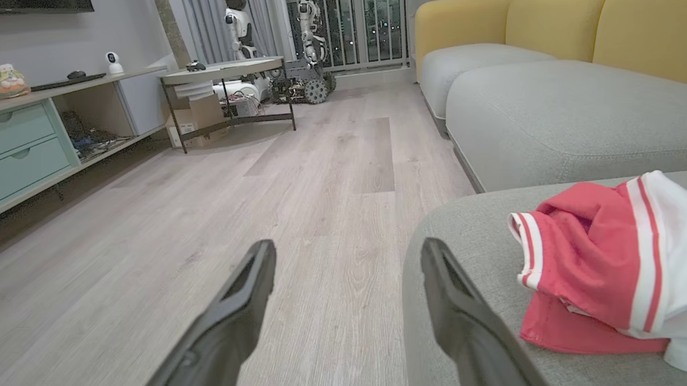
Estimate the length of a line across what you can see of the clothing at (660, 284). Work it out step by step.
Actual size ≈ 12.5 cm
Opposite edges: (649, 351), (678, 185)
Size in pixels = sqrt((678 - 649)^2 + (351 - 185)^2) = 169 px
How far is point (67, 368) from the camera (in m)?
0.819
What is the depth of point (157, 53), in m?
2.940
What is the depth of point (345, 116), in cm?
273.1
